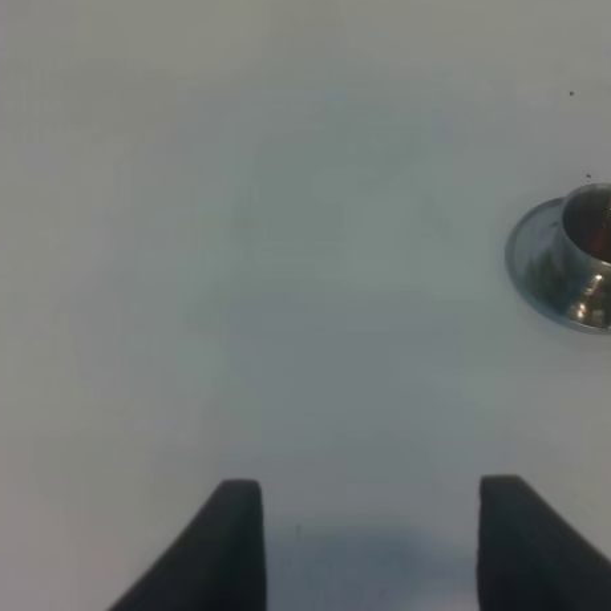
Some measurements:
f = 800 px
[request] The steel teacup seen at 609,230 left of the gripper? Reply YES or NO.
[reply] NO
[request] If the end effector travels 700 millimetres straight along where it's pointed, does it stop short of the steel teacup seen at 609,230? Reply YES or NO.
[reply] NO
